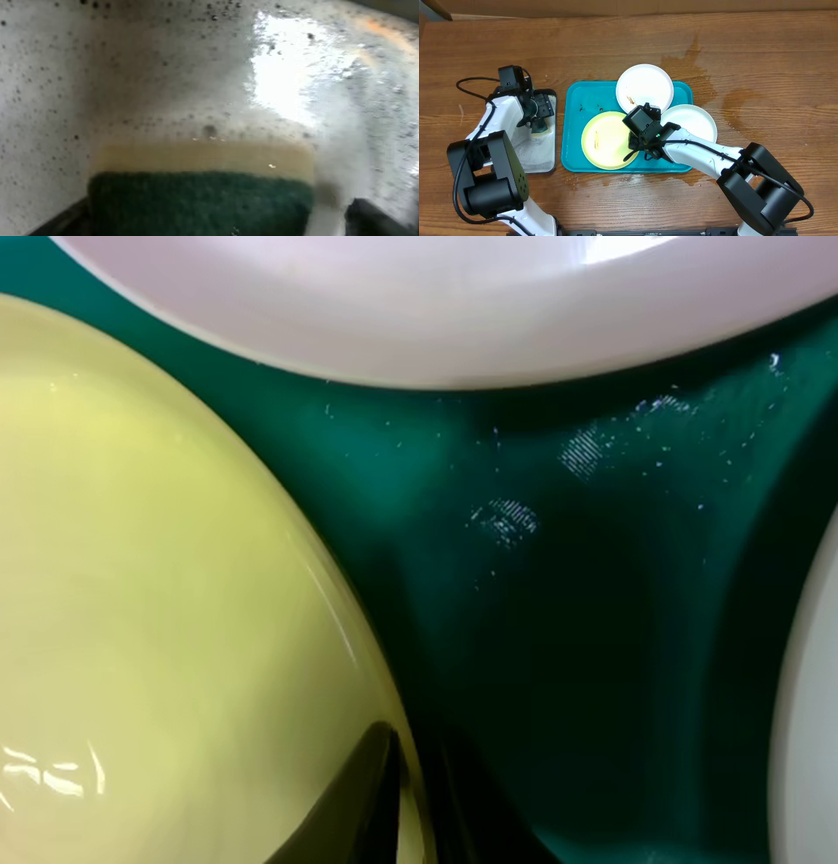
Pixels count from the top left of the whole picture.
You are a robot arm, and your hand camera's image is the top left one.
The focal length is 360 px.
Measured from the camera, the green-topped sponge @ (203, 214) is 88 millimetres away.
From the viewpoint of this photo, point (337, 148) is 100 millimetres away.
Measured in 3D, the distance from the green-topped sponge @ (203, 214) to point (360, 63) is 57 millimetres.
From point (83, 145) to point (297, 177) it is 58 millimetres.
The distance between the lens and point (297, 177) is 94 millimetres.
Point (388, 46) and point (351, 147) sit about 29 millimetres from each other.
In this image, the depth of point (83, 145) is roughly 98 millimetres.
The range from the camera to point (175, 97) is 92 millimetres.
